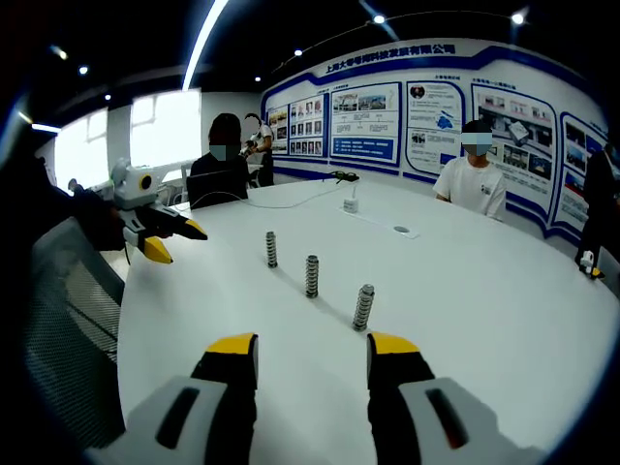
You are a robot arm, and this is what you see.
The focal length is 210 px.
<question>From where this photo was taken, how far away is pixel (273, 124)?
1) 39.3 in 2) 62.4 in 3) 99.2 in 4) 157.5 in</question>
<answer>4</answer>
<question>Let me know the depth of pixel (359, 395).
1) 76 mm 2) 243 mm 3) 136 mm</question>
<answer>3</answer>
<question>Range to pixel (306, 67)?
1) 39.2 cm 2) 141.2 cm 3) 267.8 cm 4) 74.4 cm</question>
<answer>3</answer>
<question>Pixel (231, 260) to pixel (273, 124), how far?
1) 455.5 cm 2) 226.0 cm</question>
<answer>1</answer>
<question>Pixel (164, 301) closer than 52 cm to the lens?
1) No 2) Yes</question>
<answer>2</answer>
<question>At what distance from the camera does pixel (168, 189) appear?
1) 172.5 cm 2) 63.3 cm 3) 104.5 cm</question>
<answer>1</answer>
